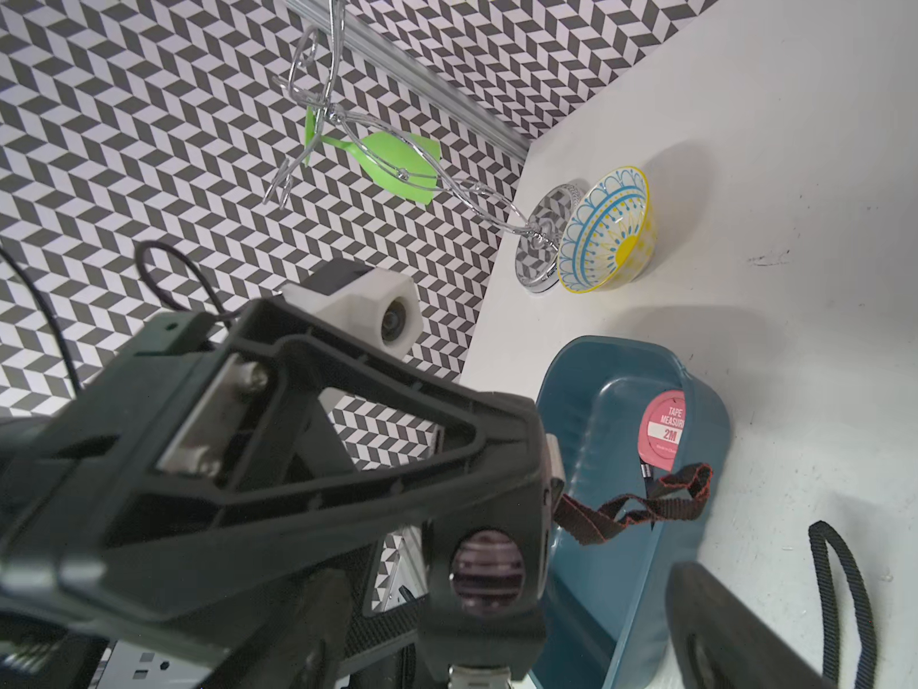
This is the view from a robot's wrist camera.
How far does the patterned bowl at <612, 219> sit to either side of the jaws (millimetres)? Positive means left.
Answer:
-133
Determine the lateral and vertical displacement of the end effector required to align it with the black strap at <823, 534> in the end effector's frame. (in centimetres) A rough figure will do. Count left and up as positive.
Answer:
-17, -8
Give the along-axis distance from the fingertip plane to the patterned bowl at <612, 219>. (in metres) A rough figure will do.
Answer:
0.35
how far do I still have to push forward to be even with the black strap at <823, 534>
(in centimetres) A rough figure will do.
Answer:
8
